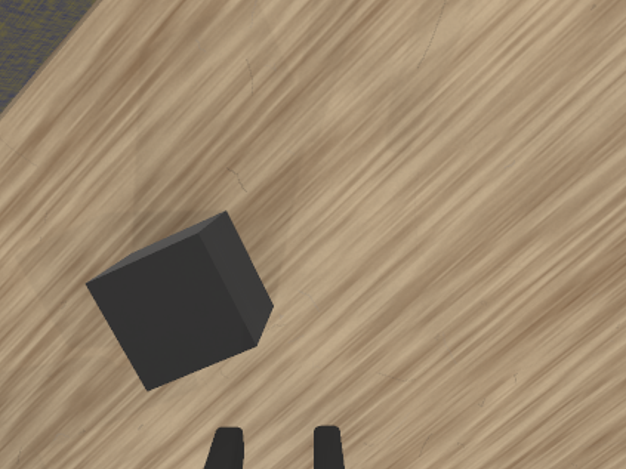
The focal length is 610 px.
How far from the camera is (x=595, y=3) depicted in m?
0.164

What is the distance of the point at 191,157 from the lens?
18.1 centimetres

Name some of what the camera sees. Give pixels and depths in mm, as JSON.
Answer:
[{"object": "cube", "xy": [184, 302], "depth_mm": 155}]

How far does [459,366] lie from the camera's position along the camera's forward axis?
7.40 inches

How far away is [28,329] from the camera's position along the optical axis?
196 millimetres

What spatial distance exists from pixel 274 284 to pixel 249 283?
0.048 feet

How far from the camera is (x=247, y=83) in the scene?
17.5 centimetres

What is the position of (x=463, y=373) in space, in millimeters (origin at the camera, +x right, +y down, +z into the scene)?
(48, 44, 188)

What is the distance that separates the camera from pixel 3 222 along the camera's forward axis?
0.622ft

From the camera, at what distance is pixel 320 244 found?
18.3 cm

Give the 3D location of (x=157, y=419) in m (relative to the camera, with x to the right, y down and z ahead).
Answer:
(-0.051, 0.061, 0.200)

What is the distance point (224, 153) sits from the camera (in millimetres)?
180
